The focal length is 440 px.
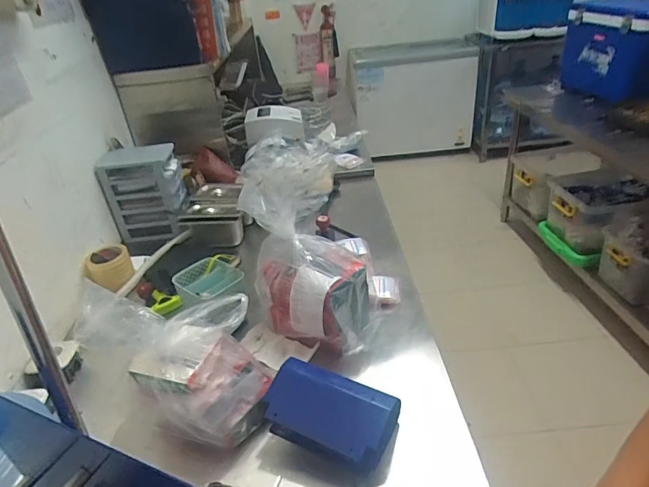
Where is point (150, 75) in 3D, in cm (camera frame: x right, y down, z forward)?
(-49.9, -48.3, 126.4)

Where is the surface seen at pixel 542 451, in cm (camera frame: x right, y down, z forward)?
(69.0, 65.5, 139.0)

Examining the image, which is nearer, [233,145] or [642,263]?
[642,263]

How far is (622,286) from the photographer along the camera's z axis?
1705 mm

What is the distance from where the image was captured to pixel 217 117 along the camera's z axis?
4.730ft

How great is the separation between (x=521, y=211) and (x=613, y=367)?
776 millimetres

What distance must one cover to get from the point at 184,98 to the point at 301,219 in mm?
542

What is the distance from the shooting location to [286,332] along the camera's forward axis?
91.6 centimetres

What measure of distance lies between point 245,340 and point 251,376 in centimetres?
17.0

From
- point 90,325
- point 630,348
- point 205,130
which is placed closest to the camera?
point 90,325

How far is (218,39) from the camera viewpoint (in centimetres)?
140.8

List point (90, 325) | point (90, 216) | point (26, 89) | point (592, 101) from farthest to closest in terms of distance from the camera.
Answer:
point (592, 101) → point (90, 216) → point (26, 89) → point (90, 325)

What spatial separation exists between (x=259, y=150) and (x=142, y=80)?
0.391 meters

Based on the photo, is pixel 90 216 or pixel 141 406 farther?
pixel 90 216

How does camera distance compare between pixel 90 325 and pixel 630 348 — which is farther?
pixel 630 348

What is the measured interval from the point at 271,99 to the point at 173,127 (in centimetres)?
85.7

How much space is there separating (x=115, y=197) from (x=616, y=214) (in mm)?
1838

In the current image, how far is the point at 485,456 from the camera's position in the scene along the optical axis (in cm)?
141.2

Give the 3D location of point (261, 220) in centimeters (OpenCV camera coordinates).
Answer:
(-11.9, -4.4, 82.9)

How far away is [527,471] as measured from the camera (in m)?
1.371

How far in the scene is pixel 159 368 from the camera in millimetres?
667

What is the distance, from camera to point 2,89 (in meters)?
0.846

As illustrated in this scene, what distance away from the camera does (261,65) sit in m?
2.590
